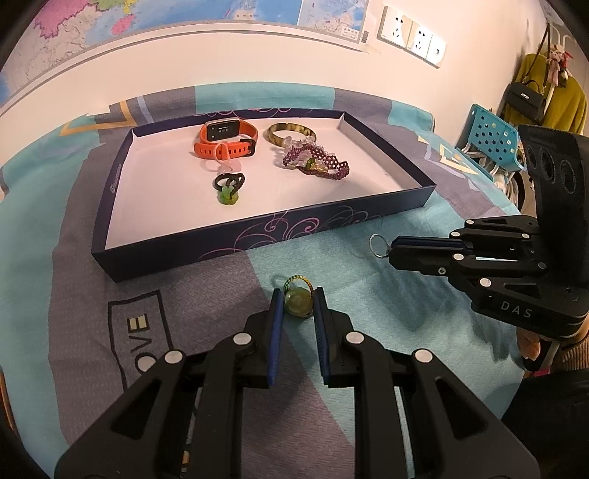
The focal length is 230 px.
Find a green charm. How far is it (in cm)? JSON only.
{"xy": [297, 298], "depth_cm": 12.2}
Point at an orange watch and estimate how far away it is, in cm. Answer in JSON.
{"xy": [224, 152], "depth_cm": 20.4}
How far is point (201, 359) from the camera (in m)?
0.071
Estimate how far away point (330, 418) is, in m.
0.091
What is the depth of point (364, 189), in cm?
22.2
